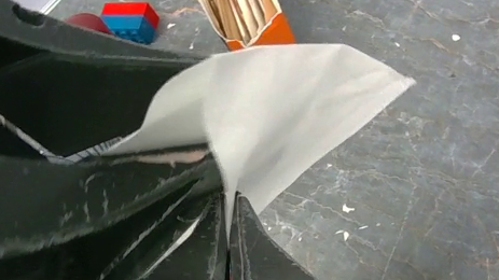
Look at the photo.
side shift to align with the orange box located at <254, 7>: right by 1.9 centimetres
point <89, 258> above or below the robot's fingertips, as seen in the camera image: below
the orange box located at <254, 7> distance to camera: 41.0 centimetres
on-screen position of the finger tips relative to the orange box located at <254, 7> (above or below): below
